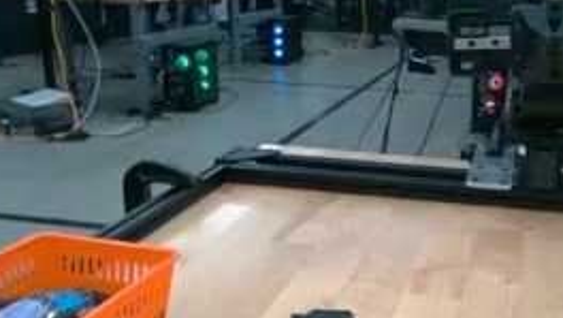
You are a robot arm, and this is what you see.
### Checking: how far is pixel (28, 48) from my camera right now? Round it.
approximately 16 ft

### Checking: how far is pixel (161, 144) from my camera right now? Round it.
approximately 12 ft

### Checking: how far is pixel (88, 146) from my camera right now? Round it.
approximately 12 ft

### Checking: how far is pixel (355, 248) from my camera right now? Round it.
approximately 2 ft

